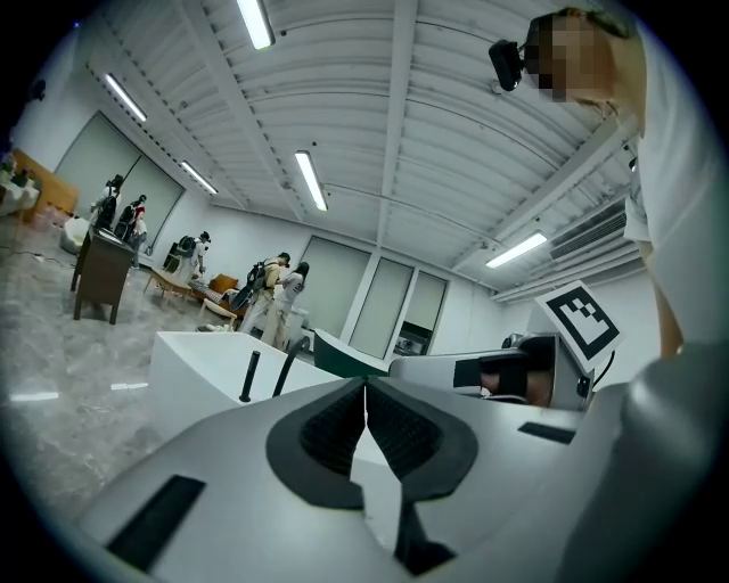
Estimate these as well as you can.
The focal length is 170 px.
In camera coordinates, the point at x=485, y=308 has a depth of 3.46 m.
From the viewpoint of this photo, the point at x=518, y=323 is 2.88 m away.
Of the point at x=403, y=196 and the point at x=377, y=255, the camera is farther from the point at x=377, y=255.
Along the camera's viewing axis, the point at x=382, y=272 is 3.82 m out.
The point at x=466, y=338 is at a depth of 3.35 m.
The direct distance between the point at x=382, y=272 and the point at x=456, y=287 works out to 1.71 m.
